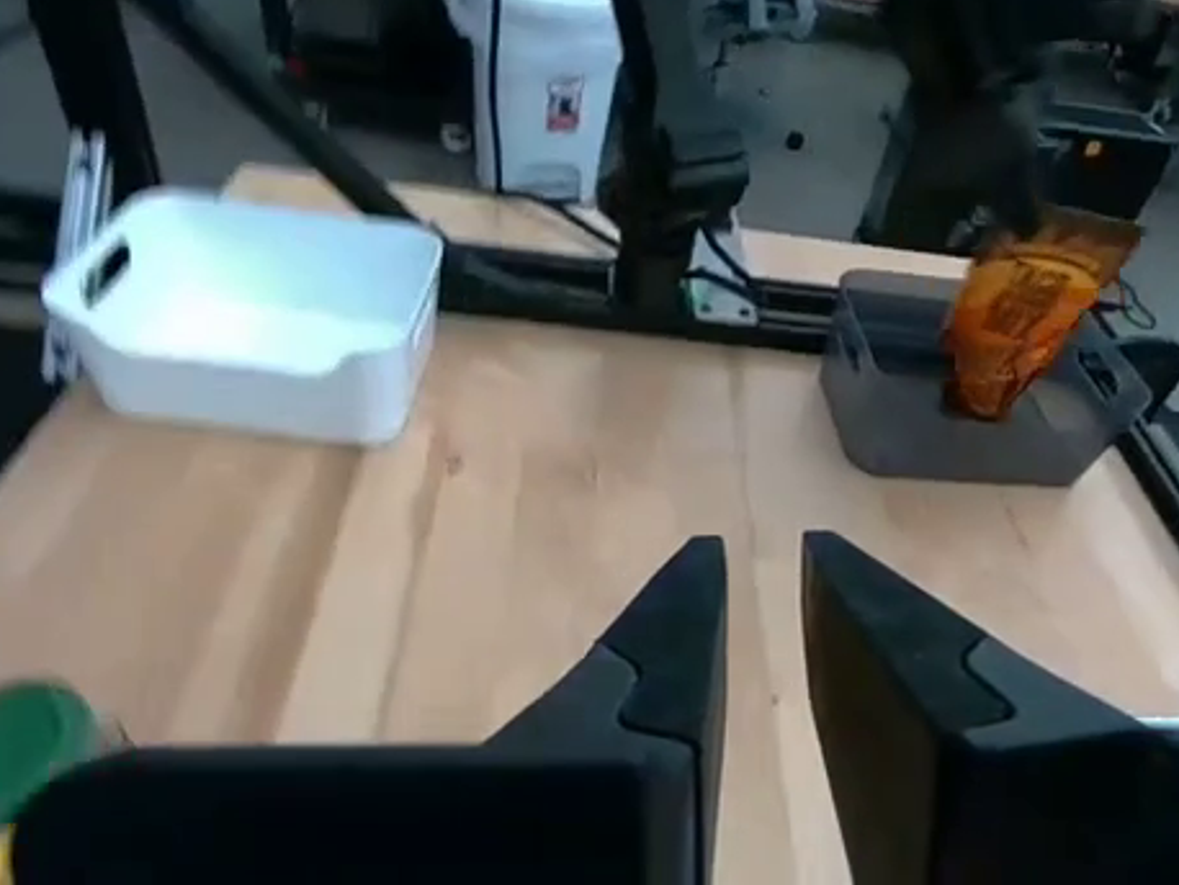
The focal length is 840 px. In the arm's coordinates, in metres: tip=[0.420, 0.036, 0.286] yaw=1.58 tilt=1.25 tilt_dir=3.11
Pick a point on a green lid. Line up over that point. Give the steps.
Green lid: at (1, 749)
Going straight down, the gripper lands: below the image
Offset right in the image ≈ -0.190 m
Offset up in the image ≈ 0.058 m
Image right, in the arm's axes = (cos(yaw), sin(yaw)) = (cos(1.58), sin(1.58)) = (-0.009, 1.000)
Image up, in the arm's axes = (-sin(yaw), cos(yaw)) = (-1.000, -0.009)
Move = offset right * image right + offset up * image up = -0.190 * (-0.009, 1.000) + 0.058 * (-1.000, -0.009) = (-0.056, -0.191) m
Goal = tip + move = (0.420, 0.036) + (-0.056, -0.191) = (0.364, -0.155) m
Distance to move = sqrt((-0.056)^2 + (-0.191)^2) = 0.199 m
Lined up before the move (within 0.02 m)? 0.199 >= 0.02, so no
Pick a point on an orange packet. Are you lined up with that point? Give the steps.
Orange packet: at (1020, 307)
Going straight down, the gripper lands: below the image
Offset right in the image ≈ 0.200 m
Offset up in the image ≈ 0.324 m
Image right, in the arm's axes = (cos(yaw), sin(yaw)) = (cos(1.58), sin(1.58)) = (-0.009, 1.000)
Image up, in the arm's axes = (-sin(yaw), cos(yaw)) = (-1.000, -0.009)
Move = offset right * image right + offset up * image up = 0.200 * (-0.009, 1.000) + 0.324 * (-1.000, -0.009) = (-0.326, 0.197) m
Goal = tip + move = (0.420, 0.036) + (-0.326, 0.197) = (0.094, 0.233) m
Distance to move = sqrt((-0.326)^2 + 0.197^2) = 0.381 m
Lined up (within 0.02 m)? 0.381 >= 0.02, so no
